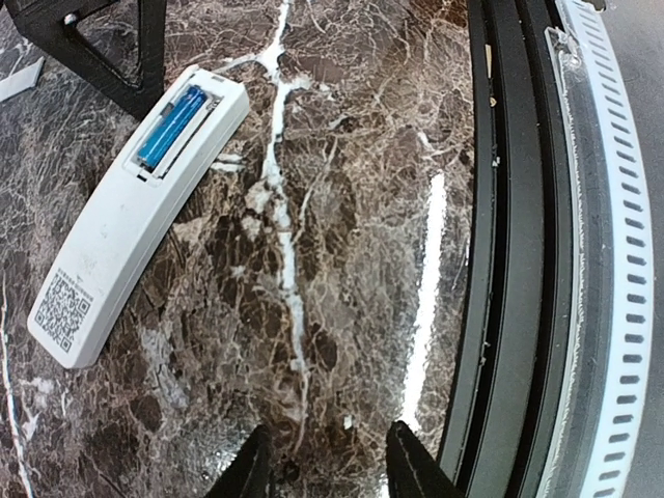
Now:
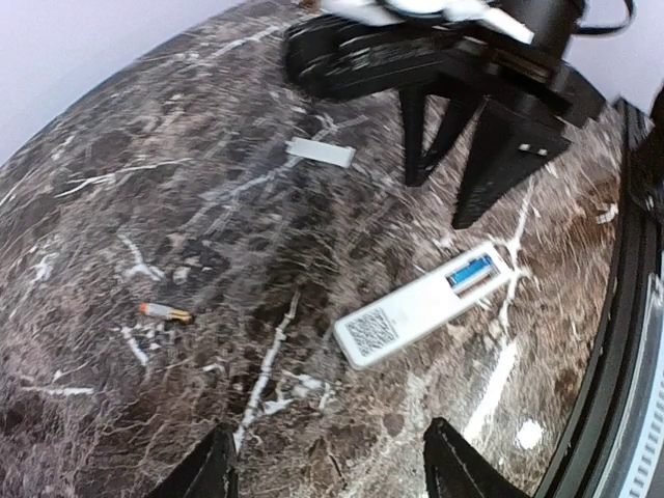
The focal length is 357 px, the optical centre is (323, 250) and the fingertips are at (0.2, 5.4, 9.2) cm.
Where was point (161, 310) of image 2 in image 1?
out of view
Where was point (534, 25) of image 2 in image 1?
out of view
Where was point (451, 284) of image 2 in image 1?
[145, 166]
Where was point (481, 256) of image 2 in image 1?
[185, 93]
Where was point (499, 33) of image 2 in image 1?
out of view
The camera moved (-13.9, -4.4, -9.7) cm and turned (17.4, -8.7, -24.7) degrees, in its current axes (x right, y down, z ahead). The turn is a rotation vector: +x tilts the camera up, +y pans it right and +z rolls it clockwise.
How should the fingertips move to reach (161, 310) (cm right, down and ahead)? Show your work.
Match in image 1: out of view, so can't triangulate
Depth ≈ 25.2 cm
Right of the camera ≈ -12.4 cm
Down from the camera ≈ 4.6 cm
From the fingertips = (right, down, depth) - fingertips = (-12.4, 4.6, 25.2) - (0.2, 5.4, 9.2) = (-12.6, -0.8, 16.0) cm
Between the fingers? no
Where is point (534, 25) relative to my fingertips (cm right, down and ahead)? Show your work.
Match in image 1: out of view, so can't triangulate
Depth ≈ 11.1 cm
Right of the camera ≈ 8.9 cm
Down from the camera ≈ -9.5 cm
From the fingertips = (right, down, depth) - fingertips = (8.9, -9.5, 11.1) - (0.2, 5.4, 9.2) = (8.7, -14.9, 1.9) cm
Between the fingers? no
